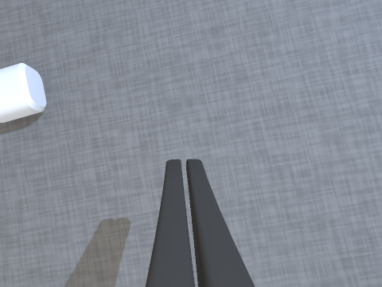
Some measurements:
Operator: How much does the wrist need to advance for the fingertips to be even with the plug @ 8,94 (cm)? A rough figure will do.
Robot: 7cm
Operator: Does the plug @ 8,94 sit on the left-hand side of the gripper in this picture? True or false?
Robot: True
